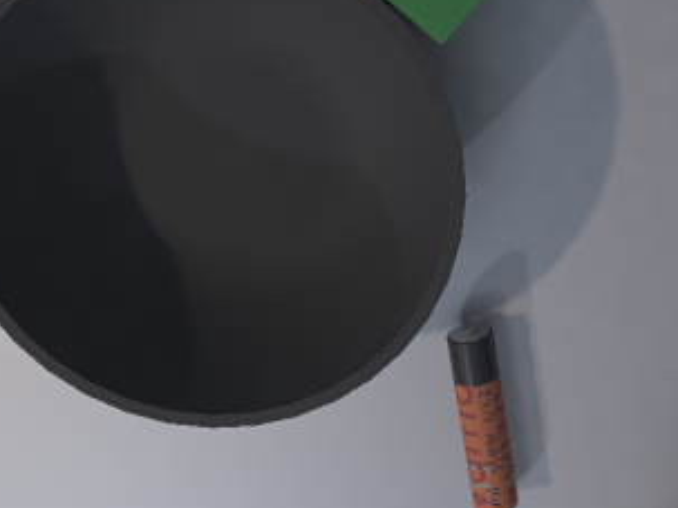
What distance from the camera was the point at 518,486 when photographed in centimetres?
28.3

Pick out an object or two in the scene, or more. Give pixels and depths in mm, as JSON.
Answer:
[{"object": "battery", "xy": [482, 419], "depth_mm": 267}, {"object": "bowl", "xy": [200, 173], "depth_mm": 262}]

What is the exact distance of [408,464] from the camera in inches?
11.21

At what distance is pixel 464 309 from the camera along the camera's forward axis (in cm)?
27.0

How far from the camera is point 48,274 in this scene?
0.258 metres
